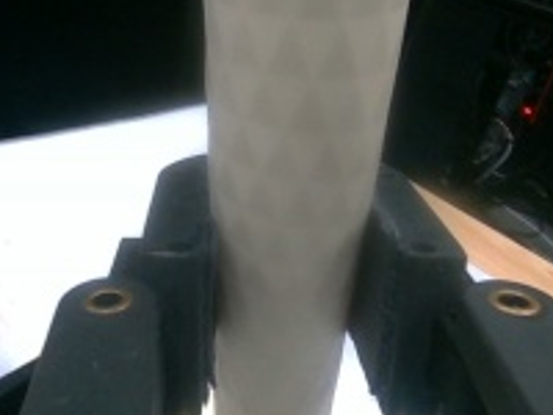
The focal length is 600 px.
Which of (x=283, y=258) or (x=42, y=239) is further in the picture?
(x=42, y=239)

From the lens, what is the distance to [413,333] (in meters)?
0.081

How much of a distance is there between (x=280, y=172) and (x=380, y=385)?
3.3cm

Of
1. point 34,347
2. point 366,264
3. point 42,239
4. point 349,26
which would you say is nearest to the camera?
point 349,26

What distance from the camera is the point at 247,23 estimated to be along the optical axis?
2.67 inches

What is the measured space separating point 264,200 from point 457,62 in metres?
1.491

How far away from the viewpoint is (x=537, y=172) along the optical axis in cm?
192.8

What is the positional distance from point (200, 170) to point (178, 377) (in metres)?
0.036

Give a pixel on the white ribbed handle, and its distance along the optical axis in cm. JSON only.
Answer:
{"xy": [308, 203], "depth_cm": 7.9}

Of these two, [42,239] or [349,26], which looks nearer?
[349,26]

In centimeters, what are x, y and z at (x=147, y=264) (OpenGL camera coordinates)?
(-1.7, -0.7, -7.7)

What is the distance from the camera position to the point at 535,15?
3.637 feet

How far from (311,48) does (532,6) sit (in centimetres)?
118.7

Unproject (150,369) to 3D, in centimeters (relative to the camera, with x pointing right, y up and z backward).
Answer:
(-1.3, -1.6, -6.0)

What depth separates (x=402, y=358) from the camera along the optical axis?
8.2 cm

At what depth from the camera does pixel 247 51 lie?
6.9 cm

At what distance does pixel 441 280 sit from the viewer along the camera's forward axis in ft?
0.258

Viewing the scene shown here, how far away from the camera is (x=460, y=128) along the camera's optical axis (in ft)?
5.187
